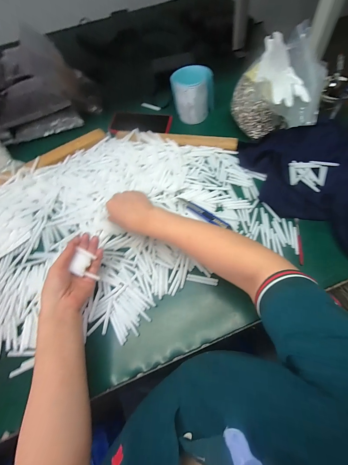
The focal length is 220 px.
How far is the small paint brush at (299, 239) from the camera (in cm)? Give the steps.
Opposite edges: (295, 218), (302, 265)
Real span parallel to the image plane ≈ 9.4 cm
Span in pixels = √((302 - 295)² + (265 - 218)²) = 48 px
Depth = focal length × real span / span in pixels = 220 × 9.4 / 48 = 43.1 cm
